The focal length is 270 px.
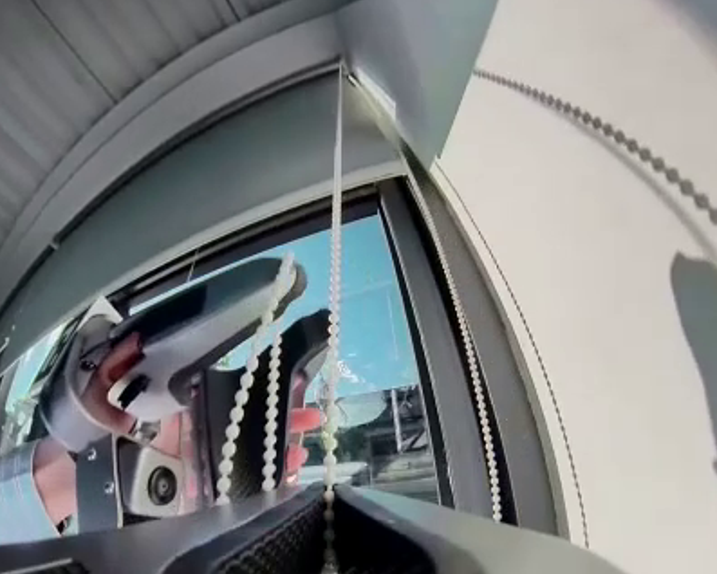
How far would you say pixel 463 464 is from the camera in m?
0.19

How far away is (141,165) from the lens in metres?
1.06

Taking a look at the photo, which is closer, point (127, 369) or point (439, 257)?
point (127, 369)

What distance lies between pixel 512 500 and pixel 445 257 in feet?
0.80

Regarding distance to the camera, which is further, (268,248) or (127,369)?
(268,248)

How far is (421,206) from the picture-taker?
0.37m

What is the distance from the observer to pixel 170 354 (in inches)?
3.68

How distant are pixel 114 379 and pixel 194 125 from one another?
4.312 feet

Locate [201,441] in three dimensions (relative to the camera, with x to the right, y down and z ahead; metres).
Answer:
(-0.081, 0.076, 0.110)

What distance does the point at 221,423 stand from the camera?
11.4cm

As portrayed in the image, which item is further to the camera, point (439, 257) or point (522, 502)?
point (439, 257)

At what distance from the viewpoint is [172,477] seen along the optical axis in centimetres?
8.2

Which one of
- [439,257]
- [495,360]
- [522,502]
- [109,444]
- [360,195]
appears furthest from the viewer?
[360,195]

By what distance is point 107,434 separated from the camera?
0.07m

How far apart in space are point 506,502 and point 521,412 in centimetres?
7.3

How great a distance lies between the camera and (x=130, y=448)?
0.07m

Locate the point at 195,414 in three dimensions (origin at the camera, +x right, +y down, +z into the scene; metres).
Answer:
(-0.086, 0.064, 0.117)

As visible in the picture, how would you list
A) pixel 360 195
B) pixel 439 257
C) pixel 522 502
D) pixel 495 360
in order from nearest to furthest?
pixel 522 502 < pixel 495 360 < pixel 439 257 < pixel 360 195

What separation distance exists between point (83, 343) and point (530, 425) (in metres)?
0.30

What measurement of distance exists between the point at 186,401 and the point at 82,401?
5.1 centimetres

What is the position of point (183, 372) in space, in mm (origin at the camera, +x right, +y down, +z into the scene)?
(-77, 35, 101)

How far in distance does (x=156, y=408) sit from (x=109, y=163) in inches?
64.30

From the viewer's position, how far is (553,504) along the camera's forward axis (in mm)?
136
